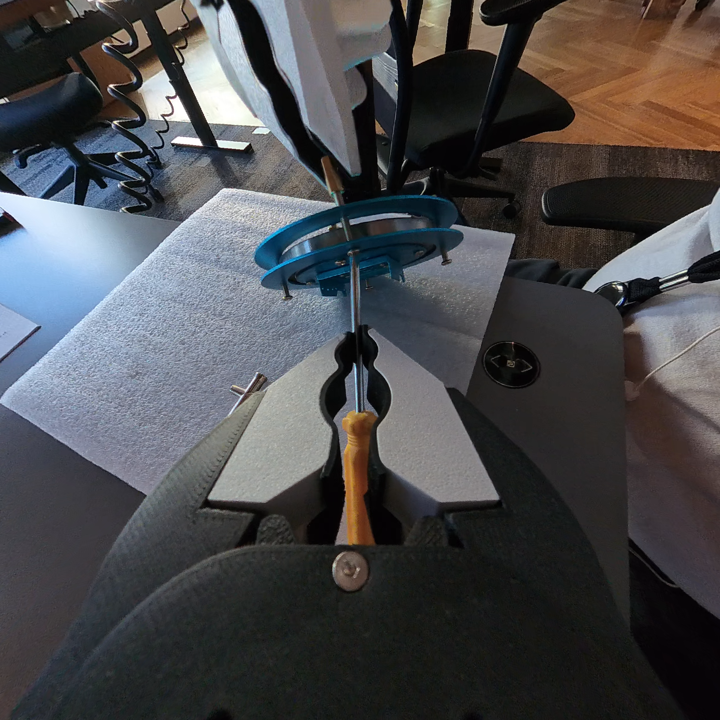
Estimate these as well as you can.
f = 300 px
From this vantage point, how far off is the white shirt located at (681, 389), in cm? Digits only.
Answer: 17.3
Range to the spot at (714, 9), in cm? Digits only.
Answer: 208.1
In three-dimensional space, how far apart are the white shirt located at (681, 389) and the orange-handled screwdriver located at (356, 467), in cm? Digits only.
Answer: 19.2
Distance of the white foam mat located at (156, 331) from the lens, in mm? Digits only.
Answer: 245
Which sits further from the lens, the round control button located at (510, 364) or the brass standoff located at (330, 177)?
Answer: round control button
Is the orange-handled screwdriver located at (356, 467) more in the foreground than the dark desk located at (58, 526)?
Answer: Yep
